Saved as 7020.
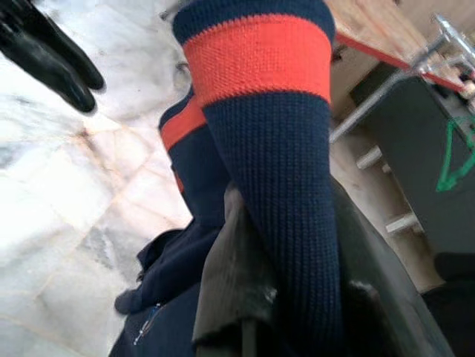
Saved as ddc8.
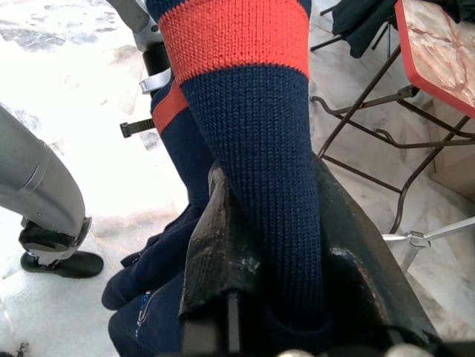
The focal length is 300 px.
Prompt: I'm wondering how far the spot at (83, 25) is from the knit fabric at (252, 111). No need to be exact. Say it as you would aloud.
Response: one thousand three hundred fifteen millimetres

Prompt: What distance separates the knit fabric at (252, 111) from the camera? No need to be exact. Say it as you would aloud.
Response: fifty-seven millimetres

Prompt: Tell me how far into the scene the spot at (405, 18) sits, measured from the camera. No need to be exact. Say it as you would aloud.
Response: five hundred eighty-seven millimetres

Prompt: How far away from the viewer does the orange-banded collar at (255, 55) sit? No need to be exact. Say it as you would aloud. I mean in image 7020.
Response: fifty-nine millimetres

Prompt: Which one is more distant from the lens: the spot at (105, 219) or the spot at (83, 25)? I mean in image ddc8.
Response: the spot at (83, 25)

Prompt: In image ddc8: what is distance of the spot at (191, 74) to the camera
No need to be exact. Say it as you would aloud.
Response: sixty-two millimetres

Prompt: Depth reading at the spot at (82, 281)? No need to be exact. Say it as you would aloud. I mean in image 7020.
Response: seven hundred sixty-nine millimetres

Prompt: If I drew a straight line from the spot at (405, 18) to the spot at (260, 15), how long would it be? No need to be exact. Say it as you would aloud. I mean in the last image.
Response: six hundred eighty-one millimetres

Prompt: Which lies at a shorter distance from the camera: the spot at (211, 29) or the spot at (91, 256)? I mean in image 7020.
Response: the spot at (211, 29)

